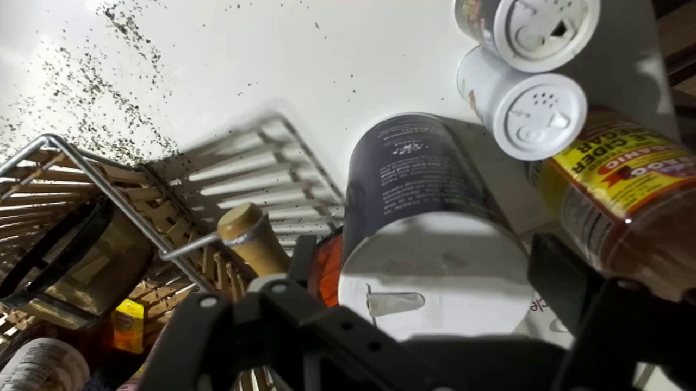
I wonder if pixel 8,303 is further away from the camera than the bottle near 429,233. Yes
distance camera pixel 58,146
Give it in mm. 184
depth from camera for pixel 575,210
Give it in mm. 206
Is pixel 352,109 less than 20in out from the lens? Yes
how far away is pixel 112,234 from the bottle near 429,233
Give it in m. 0.224
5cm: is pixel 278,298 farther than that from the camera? Yes
